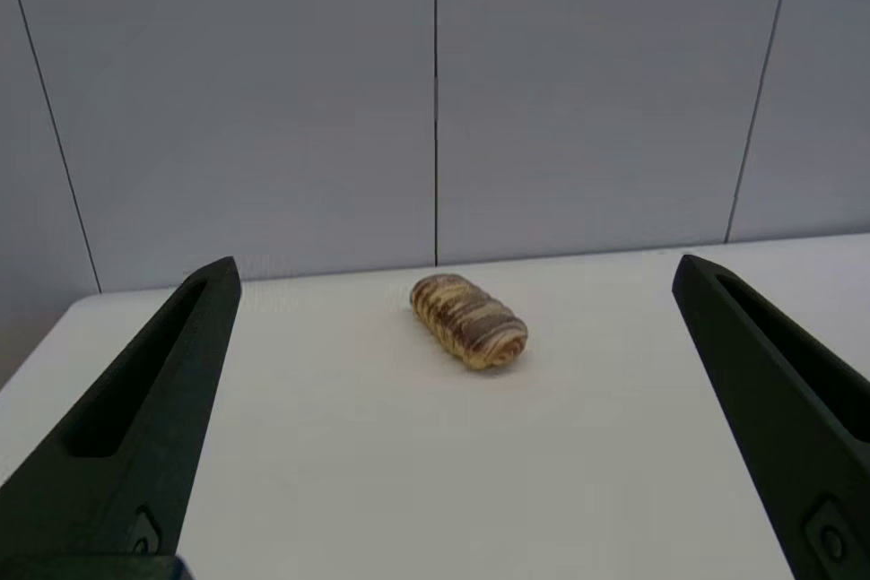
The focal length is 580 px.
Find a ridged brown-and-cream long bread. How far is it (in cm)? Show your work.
Pixel: (474, 324)
Edge pixels: (445, 347), (487, 295)
Size in the image = √((487 - 445)² + (347 - 295)²) = 67 px
Physical size ≈ 6.4 cm
Distance = focal length · physical size / size in the image = 580 · 6.4 / 67 = 55.4 cm
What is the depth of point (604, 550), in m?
0.344
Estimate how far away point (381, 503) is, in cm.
38.0
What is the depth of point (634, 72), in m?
0.667
